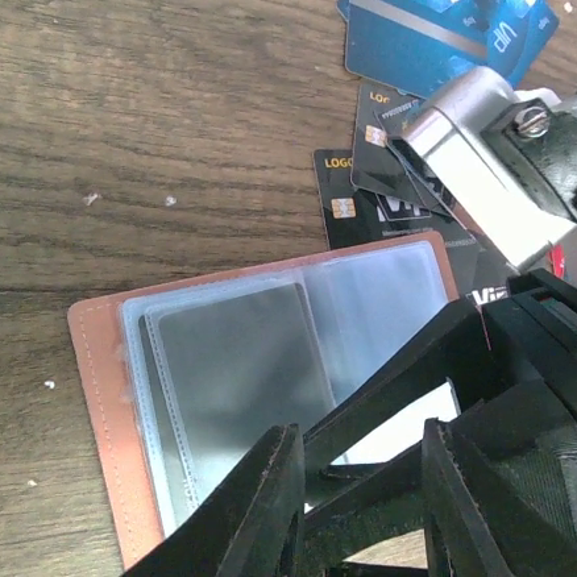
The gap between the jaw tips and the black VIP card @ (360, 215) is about 145 millimetres.
